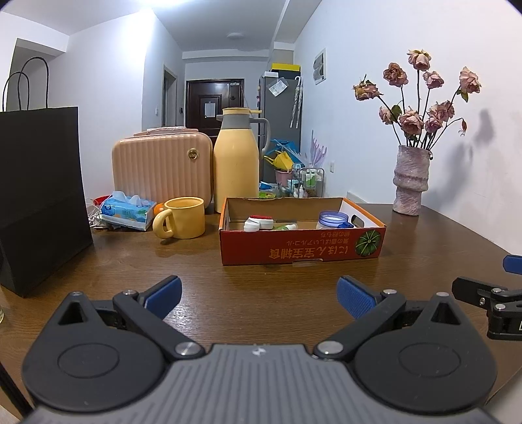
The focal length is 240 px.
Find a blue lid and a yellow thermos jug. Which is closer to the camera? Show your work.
Blue lid: at (333, 219), depth: about 50.3 cm
Yellow thermos jug: at (235, 163), depth: about 67.2 cm
Depths: 50.3 < 67.2
Closer to the camera: blue lid
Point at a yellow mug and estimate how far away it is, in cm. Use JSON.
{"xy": [182, 218], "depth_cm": 52.7}
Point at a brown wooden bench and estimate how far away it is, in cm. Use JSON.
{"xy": [261, 294], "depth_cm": 36.3}
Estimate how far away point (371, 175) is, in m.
1.41
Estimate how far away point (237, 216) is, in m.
0.64
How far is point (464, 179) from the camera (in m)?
0.65
